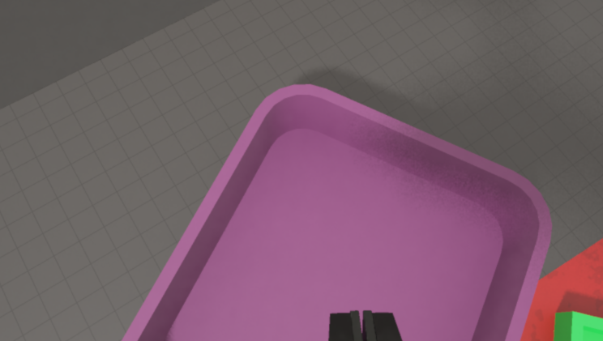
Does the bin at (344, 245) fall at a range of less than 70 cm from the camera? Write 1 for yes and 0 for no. 1
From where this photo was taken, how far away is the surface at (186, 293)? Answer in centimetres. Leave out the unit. 28.2
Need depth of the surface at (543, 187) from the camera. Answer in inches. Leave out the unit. 12.4
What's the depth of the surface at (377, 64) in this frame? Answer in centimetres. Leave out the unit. 34.6
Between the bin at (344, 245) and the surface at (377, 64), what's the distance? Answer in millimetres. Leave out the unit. 137
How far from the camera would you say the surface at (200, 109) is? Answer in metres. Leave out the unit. 0.333
